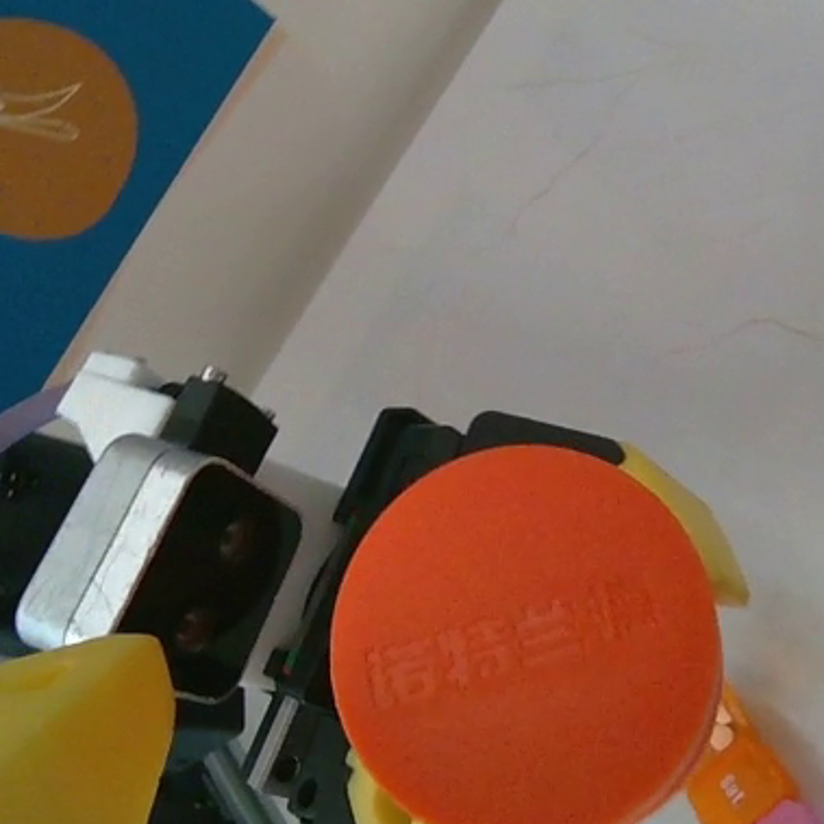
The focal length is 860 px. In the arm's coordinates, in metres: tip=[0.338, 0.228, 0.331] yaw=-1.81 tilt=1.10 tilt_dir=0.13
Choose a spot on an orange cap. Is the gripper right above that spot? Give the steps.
Orange cap: at (527, 657)
Where the gripper would land: (577, 689)
Error right in the picture: about -0.005 m
Error up in the picture: about 0.004 m
Picture right, in the arm's axes = (cos(yaw), sin(yaw)) = (cos(-1.81), sin(-1.81)) = (-0.237, -0.972)
Picture up, in the arm's axes = (-sin(yaw), cos(yaw)) = (0.972, -0.237)
Move = error right * picture right + error up * picture up = -0.005 * (-0.237, -0.972) + 0.004 * (0.972, -0.237) = (0.005, 0.004) m
Target = tip + move = (0.338, 0.228) + (0.005, 0.004) = (0.343, 0.232) m
Distance to move = sqrt(0.005^2 + 0.004^2) = 0.006 m
Lined up (within 0.02 m)? 0.006 < 0.02, so yes
